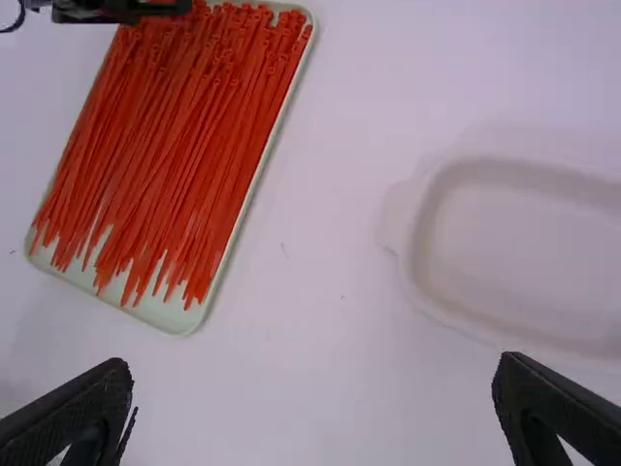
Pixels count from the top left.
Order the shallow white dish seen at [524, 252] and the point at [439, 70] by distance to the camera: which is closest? shallow white dish seen at [524, 252]
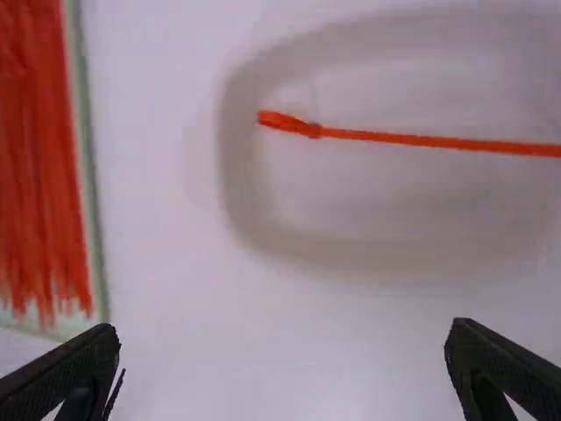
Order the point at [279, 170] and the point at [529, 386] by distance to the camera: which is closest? point at [529, 386]
